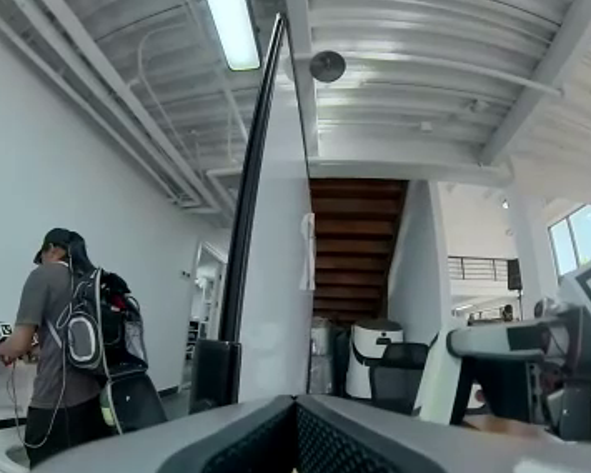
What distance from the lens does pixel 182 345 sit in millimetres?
2990

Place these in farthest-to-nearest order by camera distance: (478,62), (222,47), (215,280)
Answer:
(215,280), (478,62), (222,47)

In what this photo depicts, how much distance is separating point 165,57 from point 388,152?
6.463ft

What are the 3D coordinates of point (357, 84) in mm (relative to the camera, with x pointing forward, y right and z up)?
(1772, 469, 1165)

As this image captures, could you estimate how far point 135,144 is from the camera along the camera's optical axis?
2019 mm

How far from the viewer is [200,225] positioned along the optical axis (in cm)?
360.2

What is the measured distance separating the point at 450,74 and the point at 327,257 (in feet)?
7.580

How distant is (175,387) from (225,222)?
7.821 feet

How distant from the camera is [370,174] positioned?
233.5cm

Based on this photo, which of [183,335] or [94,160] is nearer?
[94,160]

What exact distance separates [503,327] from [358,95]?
6.903 ft

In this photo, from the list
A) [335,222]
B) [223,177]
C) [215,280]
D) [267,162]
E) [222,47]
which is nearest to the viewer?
[267,162]

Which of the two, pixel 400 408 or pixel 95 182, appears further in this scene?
pixel 95 182

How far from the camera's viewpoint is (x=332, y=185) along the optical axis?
2619 millimetres

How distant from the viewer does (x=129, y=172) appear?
2195 mm

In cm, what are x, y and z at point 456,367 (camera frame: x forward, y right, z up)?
(17.9, 14.1, -10.9)

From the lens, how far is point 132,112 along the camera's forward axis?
5.456ft

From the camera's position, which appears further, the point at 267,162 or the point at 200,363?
the point at 267,162

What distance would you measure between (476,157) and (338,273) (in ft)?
6.913

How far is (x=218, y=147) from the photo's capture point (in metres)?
2.501

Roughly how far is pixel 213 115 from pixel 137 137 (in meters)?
0.690

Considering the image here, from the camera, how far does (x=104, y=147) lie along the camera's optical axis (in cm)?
187.4

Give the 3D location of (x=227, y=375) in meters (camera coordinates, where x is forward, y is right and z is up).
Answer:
(0.162, -0.049, -0.101)
